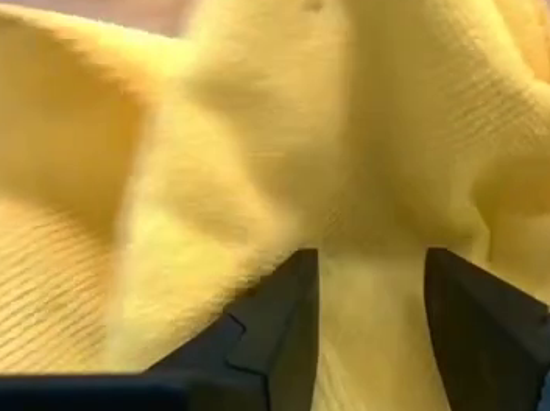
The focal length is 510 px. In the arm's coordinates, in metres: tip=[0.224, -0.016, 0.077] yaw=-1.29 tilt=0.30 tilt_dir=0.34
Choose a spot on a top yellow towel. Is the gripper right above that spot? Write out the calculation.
Top yellow towel: pixel (373, 220)
Where the gripper would land: (377, 260)
Gap right in the image ≈ -0.001 m
Gap up in the image ≈ 0.010 m
Image right, in the arm's axes = (cos(yaw), sin(yaw)) = (cos(-1.29), sin(-1.29)) = (0.277, -0.961)
Image up, in the arm's axes = (-sin(yaw), cos(yaw)) = (0.961, 0.277)
Move = gap right × image right + gap up × image up = -0.001 × (0.277, -0.961) + 0.010 × (0.961, 0.277) = (0.009, 0.004) m
Target = tip + move = (0.224, -0.016) + (0.009, 0.004) = (0.233, -0.012) m
Distance to move = √(0.009² + 0.004²) = 0.010 m
Lined up (within 0.02 m)? 0.010 < 0.02, so yes
